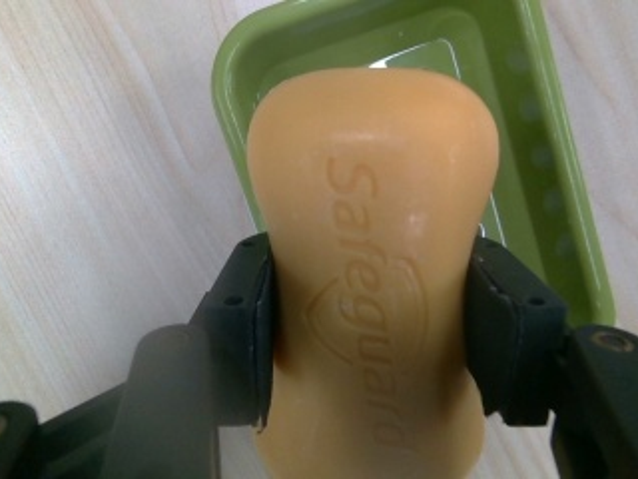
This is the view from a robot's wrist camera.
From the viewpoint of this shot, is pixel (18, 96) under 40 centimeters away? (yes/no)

yes

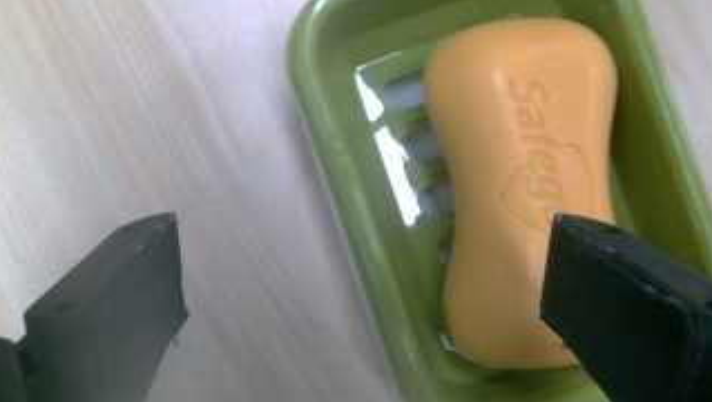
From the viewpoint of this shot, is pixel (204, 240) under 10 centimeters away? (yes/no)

no

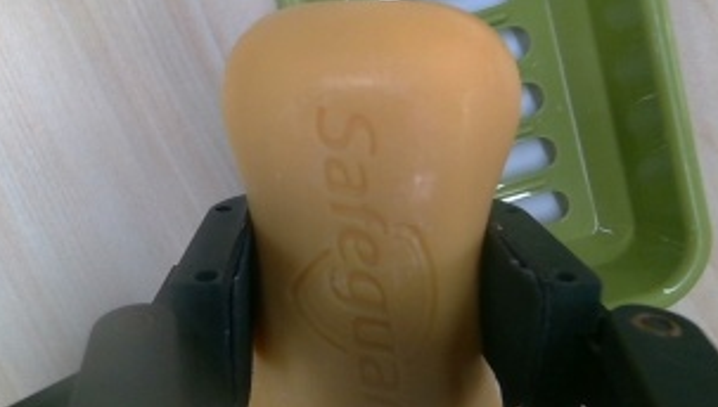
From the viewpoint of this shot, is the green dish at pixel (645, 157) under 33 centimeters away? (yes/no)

yes

